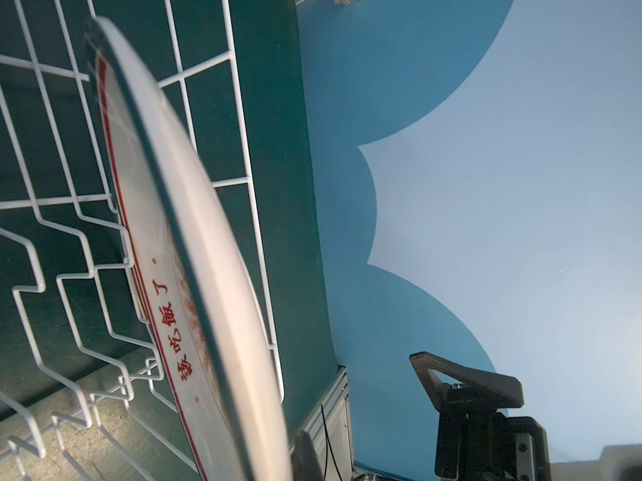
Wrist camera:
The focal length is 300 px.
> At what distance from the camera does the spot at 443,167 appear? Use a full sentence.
The camera sees the spot at 443,167 at a depth of 21.4 inches.
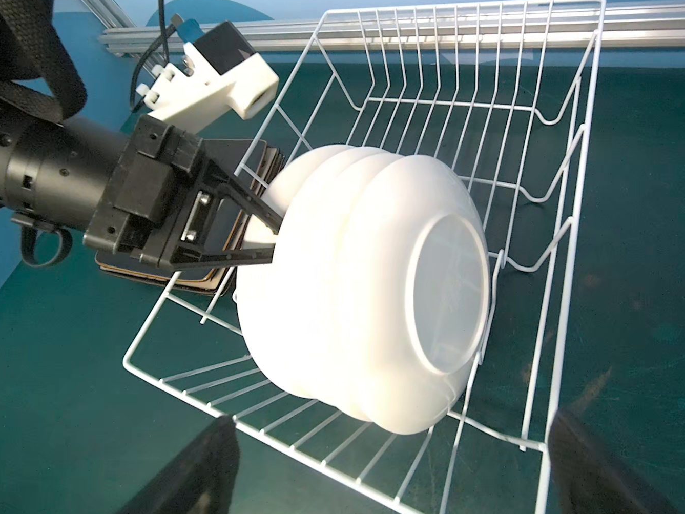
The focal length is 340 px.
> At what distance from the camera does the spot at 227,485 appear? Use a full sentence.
The camera sees the spot at 227,485 at a depth of 4.1 inches.
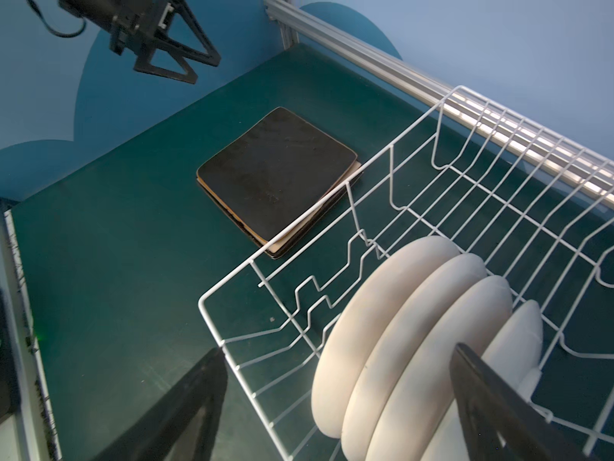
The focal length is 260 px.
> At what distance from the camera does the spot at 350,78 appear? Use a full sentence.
The camera sees the spot at 350,78 at a depth of 22.9 inches.
